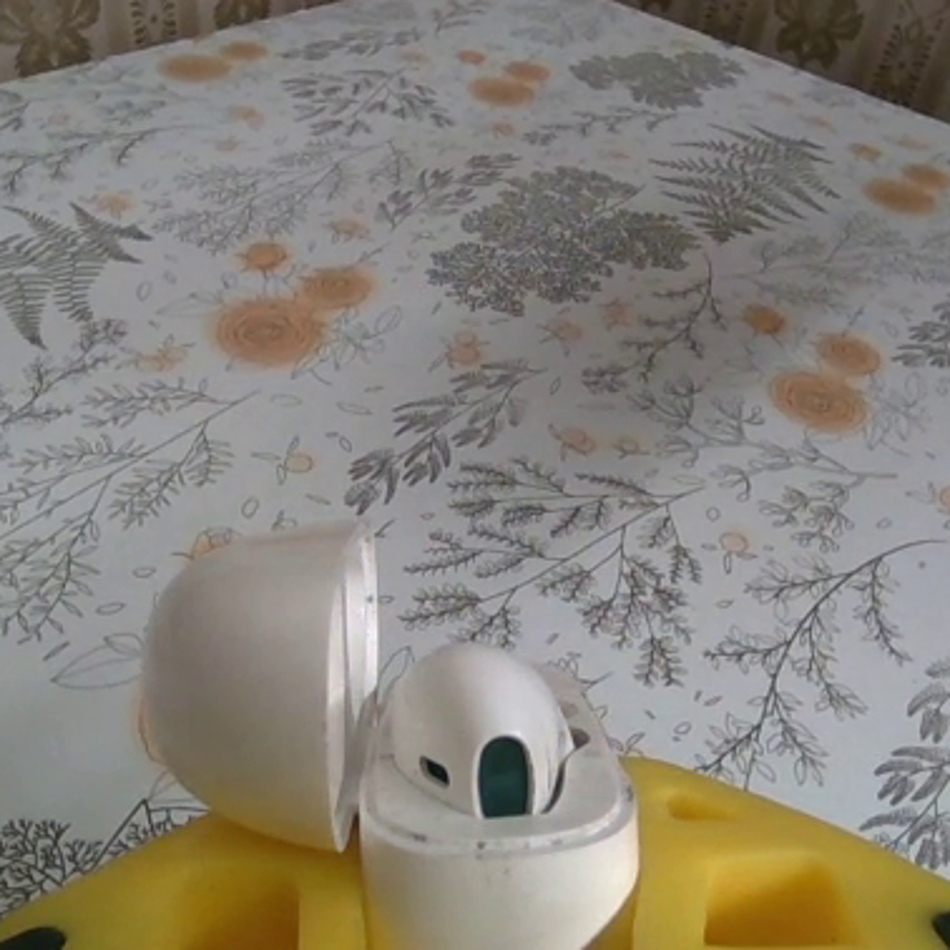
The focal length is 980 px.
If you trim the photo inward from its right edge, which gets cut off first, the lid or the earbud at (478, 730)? the earbud
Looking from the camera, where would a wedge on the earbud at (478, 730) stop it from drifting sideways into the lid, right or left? left
